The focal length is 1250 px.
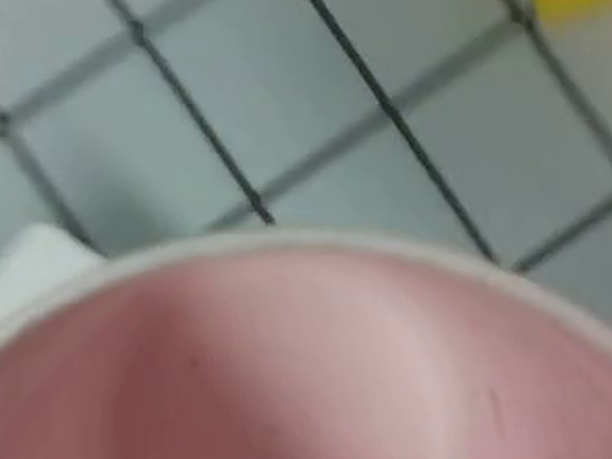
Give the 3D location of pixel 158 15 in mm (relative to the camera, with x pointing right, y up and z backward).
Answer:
(-35, 52, -301)

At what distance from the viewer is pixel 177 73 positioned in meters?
0.30

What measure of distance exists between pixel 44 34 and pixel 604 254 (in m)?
0.15

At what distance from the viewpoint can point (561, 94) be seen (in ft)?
1.04

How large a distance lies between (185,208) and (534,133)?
3.45 inches

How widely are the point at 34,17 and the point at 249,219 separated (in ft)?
0.23

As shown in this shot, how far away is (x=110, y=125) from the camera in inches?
11.72

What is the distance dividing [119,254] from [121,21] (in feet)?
0.18

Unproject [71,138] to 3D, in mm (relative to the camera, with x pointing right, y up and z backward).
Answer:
(-56, 22, -296)

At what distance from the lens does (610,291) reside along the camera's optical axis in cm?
31.6

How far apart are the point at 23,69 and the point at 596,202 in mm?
143

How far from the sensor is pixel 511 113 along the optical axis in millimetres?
316

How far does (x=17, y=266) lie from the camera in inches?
10.80

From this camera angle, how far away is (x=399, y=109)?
1.020ft

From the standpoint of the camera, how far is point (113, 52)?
0.30 m

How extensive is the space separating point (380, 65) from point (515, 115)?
35mm

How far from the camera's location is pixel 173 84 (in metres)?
0.30

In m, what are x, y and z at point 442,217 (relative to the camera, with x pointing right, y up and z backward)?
(0.033, 0.003, -0.310)
